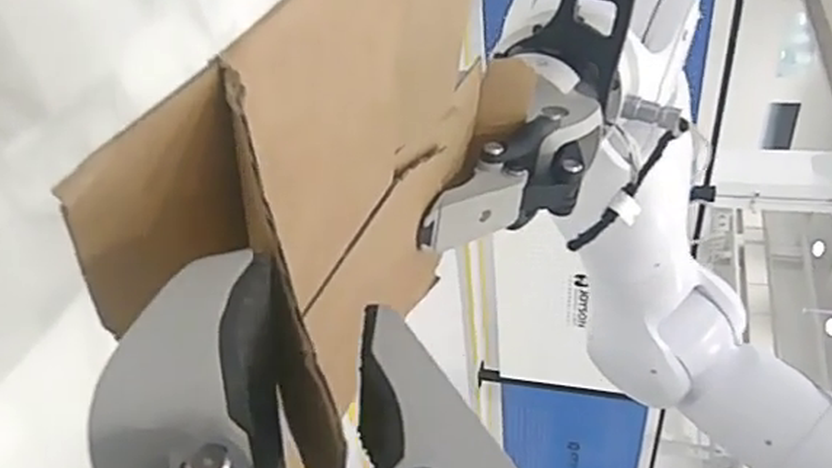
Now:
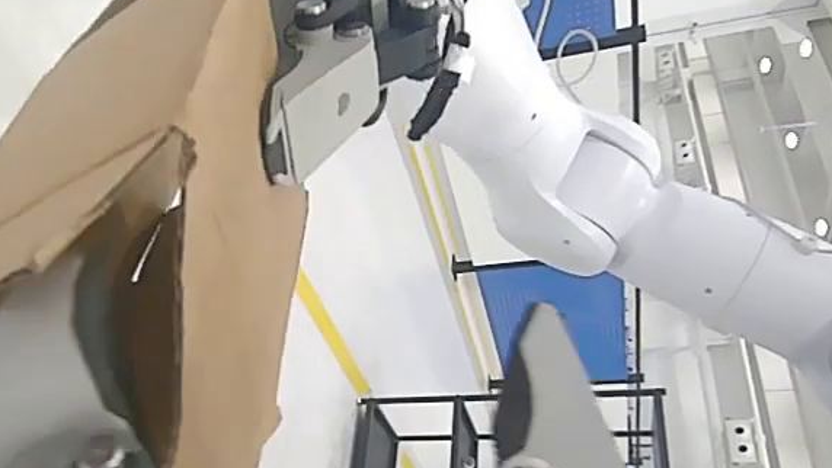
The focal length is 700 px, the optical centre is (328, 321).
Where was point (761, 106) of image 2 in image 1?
[807, 287]
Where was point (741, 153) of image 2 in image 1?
[779, 327]
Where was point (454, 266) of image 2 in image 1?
[481, 373]
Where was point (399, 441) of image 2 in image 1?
out of view
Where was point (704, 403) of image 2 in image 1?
out of view
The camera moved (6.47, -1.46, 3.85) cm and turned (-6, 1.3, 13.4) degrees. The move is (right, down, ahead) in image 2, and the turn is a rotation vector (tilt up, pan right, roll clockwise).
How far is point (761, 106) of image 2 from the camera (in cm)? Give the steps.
In image 1: (807, 287)
Lens distortion: too large to triangulate
Depth by eye ≈ 555.5 cm
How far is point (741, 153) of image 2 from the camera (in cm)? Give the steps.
In image 1: (779, 327)
Lens distortion: too large to triangulate
Depth by eye ≈ 556.7 cm
